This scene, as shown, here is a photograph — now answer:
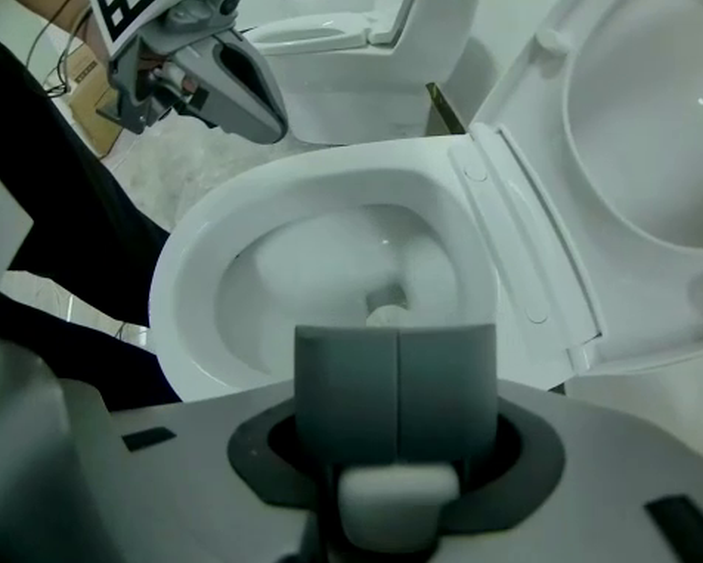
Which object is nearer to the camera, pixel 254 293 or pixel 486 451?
pixel 486 451

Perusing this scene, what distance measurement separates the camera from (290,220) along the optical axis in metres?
0.32

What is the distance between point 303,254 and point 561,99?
41.4cm

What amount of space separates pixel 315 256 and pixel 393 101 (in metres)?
0.70

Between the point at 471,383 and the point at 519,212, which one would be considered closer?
the point at 471,383

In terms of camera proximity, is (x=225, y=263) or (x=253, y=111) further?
(x=225, y=263)

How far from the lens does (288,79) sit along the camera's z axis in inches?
21.51

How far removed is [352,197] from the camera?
311mm

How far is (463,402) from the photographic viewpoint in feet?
0.18

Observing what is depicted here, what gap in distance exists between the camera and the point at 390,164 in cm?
27.3

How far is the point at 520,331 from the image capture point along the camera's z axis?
20.0cm

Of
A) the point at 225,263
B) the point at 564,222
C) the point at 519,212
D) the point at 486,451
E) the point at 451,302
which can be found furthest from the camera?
the point at 451,302

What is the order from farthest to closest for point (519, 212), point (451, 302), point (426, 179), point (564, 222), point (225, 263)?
point (451, 302)
point (225, 263)
point (426, 179)
point (519, 212)
point (564, 222)

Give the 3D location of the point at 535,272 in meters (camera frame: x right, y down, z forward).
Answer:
(0.208, -0.007, 0.201)

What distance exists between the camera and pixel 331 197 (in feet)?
1.00

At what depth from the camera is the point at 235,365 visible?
0.853 ft

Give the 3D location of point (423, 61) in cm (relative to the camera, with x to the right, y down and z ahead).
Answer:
(18.5, -65.8, 46.2)

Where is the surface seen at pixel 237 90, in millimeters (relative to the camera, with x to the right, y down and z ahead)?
(-92, -137, 128)

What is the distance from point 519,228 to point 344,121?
0.80 meters

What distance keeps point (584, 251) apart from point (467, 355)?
0.24m

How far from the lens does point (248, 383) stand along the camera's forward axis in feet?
0.78

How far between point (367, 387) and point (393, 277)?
0.42 metres

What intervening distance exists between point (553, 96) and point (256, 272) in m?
0.49
